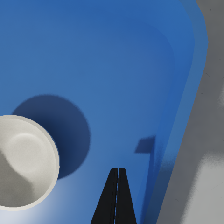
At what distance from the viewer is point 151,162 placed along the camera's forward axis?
142 mm

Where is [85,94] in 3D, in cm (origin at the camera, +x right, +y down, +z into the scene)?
(-2.3, -1.7, 16.7)

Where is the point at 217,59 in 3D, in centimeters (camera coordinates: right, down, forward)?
(9.7, -4.8, 15.2)

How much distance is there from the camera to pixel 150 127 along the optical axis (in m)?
0.159

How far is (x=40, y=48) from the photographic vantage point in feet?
0.561

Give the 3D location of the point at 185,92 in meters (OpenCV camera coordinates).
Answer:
(0.046, -0.012, 0.104)

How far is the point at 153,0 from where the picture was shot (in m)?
0.120

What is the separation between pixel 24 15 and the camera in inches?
6.76

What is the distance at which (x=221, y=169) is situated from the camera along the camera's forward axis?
154mm

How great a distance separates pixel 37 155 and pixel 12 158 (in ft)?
0.078

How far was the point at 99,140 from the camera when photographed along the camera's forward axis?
0.166 meters

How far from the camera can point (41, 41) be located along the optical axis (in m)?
0.171

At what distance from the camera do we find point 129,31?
0.159m
